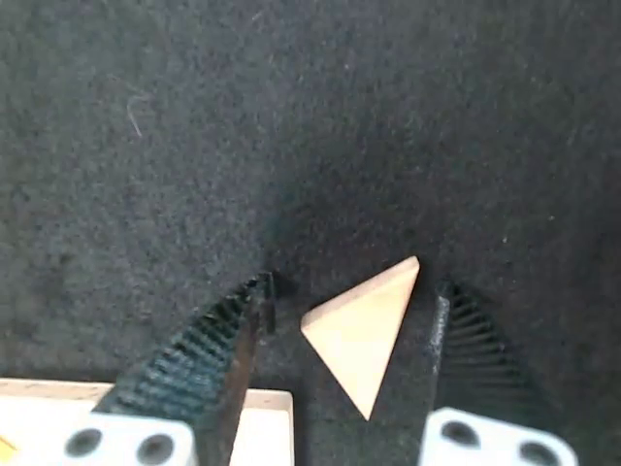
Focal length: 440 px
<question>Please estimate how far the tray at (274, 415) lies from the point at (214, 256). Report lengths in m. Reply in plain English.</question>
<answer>Best guess: 0.053m.</answer>
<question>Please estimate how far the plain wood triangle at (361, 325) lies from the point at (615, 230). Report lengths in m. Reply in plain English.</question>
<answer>Best guess: 0.067m.</answer>
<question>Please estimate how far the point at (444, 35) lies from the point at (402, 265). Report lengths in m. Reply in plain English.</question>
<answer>Best guess: 0.056m.</answer>
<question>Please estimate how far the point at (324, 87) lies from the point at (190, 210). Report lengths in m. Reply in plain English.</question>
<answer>Best guess: 0.047m.</answer>
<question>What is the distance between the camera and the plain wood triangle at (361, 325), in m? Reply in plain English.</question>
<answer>The depth is 0.120m.</answer>
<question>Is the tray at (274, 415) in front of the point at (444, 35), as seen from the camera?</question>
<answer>no</answer>
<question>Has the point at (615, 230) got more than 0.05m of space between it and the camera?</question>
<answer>yes</answer>
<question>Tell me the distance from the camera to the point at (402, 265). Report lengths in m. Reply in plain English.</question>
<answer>Roughly 0.116m.</answer>
